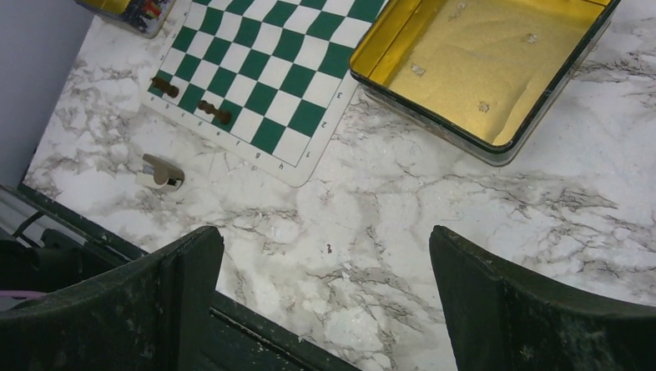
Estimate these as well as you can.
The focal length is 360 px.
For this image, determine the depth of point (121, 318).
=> Approx. 8.2 cm
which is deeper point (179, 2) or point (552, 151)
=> Point (179, 2)
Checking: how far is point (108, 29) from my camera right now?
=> Approx. 62.6 cm
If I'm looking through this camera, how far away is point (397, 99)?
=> Approx. 32.3 cm
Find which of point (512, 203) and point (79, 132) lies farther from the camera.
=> Point (79, 132)
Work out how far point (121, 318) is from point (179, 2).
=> Approx. 59.8 cm
